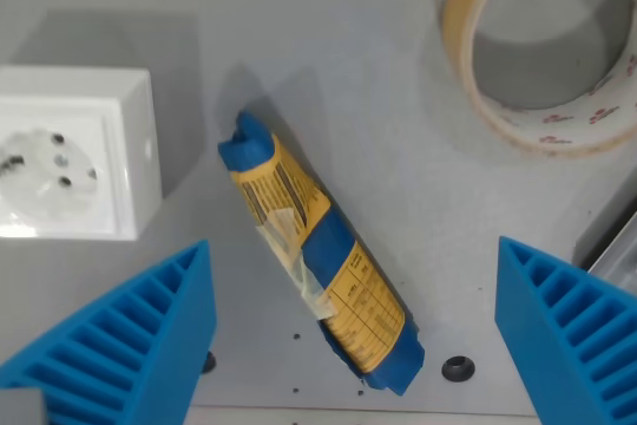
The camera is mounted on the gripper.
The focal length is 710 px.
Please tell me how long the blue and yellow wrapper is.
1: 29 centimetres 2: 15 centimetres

2

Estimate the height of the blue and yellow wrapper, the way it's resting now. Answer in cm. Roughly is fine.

4 centimetres

